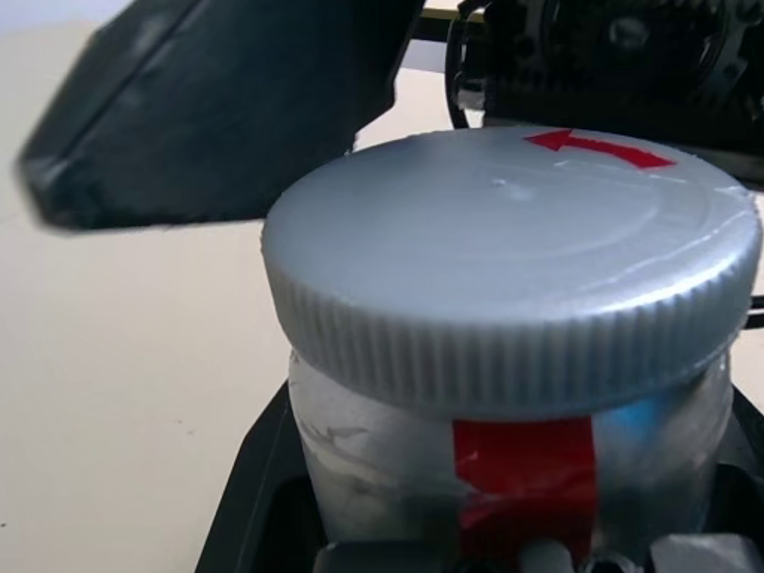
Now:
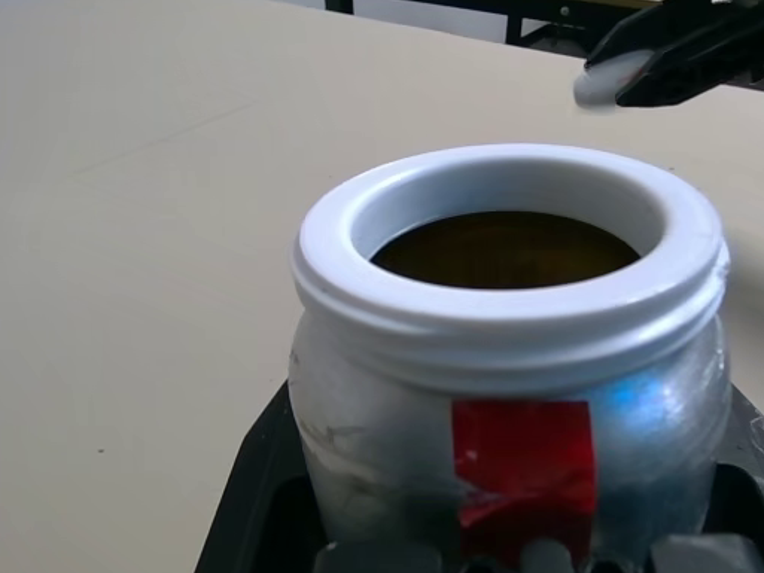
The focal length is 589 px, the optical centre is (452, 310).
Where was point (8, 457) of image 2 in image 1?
out of view
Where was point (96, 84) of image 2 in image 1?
[16, 129]
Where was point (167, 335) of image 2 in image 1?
[89, 400]
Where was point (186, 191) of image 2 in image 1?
[113, 241]
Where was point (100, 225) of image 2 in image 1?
[17, 283]
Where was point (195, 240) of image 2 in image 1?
[122, 294]
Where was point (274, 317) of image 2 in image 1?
[206, 374]
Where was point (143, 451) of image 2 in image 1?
[60, 534]
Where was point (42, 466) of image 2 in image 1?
out of view
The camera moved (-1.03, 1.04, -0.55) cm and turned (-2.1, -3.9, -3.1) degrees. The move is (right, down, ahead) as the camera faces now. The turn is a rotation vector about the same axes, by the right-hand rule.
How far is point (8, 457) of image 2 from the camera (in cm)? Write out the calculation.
Same point in image 1: out of view, so can't triangulate
Depth by eye ≈ 21.6 cm
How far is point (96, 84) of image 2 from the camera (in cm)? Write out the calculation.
Same point in image 1: (16, 129)
Lens distortion: too large to triangulate
Depth by eye ≈ 52.2 cm
